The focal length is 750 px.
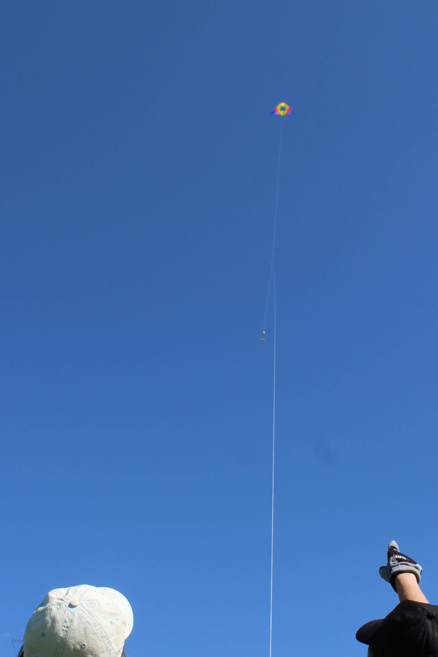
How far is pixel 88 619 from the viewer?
2.62 metres

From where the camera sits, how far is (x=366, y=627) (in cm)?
302

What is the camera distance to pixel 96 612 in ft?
8.70

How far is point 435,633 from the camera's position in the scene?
2.58 metres

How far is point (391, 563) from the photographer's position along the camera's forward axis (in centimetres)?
418

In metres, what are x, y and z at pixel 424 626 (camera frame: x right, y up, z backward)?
(0.74, -1.10, -2.60)

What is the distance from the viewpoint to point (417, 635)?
2.58 m

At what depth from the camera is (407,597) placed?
3793mm

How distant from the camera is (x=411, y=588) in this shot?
12.7ft

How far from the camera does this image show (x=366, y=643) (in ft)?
9.67
